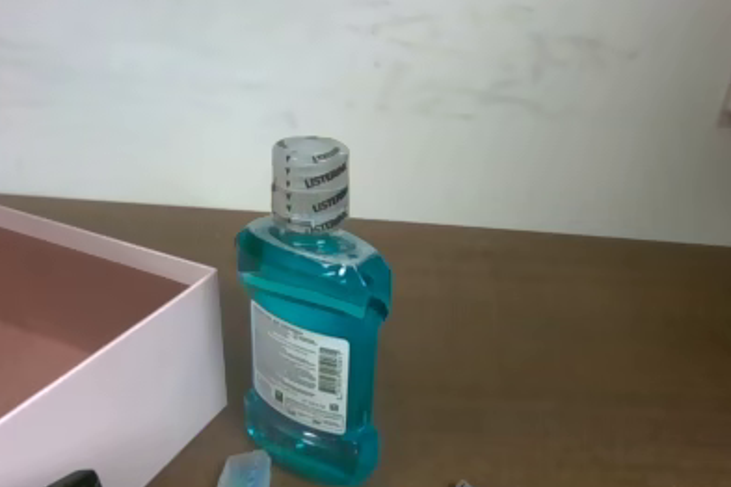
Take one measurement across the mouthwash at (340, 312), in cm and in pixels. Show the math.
Physical size ≈ 6.8 cm
Endpoints: (250, 312), (391, 312)
Size in the image = 391 - 250 = 141 px
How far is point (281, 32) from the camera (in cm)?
54.0
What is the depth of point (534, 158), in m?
0.604
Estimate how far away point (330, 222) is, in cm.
25.2
